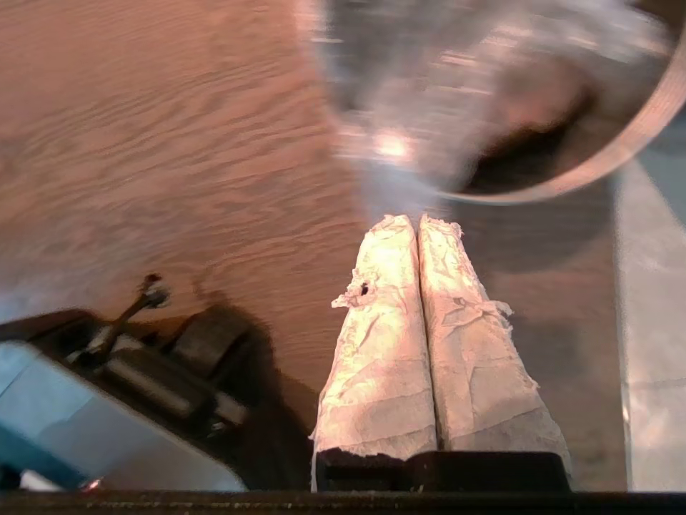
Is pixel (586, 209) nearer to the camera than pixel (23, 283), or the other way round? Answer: pixel (586, 209)
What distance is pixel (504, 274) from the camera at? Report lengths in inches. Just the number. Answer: 21.9
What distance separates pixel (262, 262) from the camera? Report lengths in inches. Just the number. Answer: 24.7
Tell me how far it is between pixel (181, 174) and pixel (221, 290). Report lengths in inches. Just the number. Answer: 6.5
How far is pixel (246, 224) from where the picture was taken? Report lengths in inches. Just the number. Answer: 24.4
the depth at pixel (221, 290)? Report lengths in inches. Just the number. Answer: 25.8
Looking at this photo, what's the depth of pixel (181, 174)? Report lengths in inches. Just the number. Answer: 24.5
